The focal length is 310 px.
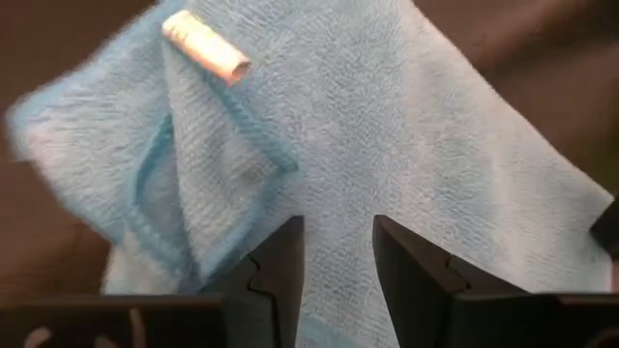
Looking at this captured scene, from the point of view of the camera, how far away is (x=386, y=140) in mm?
128

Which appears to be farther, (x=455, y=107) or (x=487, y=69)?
(x=487, y=69)

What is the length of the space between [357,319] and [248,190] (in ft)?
0.205

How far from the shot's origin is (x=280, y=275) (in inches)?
2.54

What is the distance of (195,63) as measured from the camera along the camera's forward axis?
0.100m

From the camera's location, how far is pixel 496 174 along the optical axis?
139 millimetres

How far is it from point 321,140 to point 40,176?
90mm

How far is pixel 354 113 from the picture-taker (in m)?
0.125

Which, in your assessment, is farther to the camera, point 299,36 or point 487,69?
point 487,69

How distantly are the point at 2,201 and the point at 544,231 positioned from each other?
0.664 feet

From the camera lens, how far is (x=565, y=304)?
3.5 cm

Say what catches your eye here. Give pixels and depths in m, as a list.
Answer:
- rolled white tag [206,47]: 0.094 m

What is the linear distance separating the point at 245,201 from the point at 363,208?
4.6cm

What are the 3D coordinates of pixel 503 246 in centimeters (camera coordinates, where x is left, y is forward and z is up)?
(-8.3, 13.4, -3.0)

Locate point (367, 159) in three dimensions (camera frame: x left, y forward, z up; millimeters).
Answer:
(-22, 124, 7)

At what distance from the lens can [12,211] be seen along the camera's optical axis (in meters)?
0.090

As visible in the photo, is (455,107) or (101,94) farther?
(455,107)

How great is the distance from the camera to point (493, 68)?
0.601 ft
